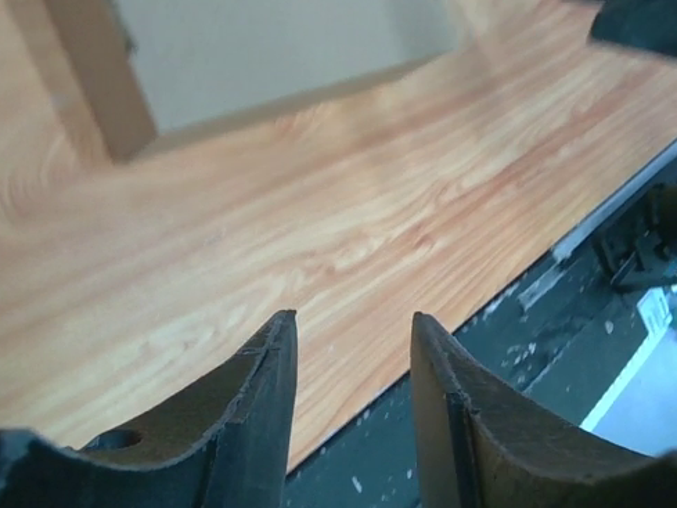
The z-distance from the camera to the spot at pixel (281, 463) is 4.6 inches.
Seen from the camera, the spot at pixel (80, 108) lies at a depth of 10.1 inches.
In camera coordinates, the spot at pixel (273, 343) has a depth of 4.6 inches.
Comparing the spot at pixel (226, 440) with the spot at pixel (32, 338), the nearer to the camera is the spot at pixel (226, 440).
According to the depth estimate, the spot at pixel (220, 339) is 11.1 inches from the camera.
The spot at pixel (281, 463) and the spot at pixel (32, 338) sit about 6.4 inches from each other.
